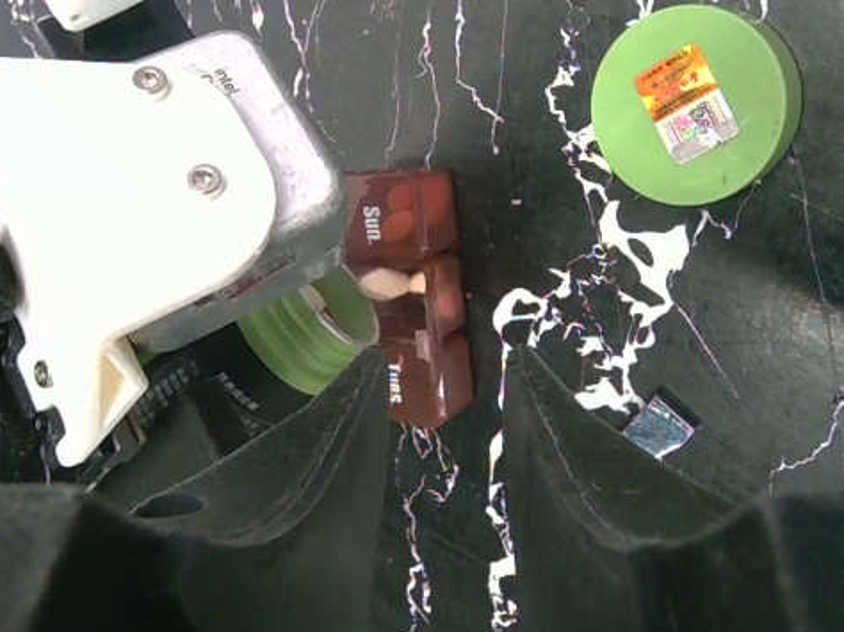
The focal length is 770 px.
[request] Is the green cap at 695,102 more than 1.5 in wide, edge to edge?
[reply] yes
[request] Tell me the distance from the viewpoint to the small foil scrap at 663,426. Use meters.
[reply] 0.226 m
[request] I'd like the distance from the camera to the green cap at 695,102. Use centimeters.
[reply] 18.9 cm
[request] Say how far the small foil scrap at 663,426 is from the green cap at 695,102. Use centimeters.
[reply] 9.5 cm
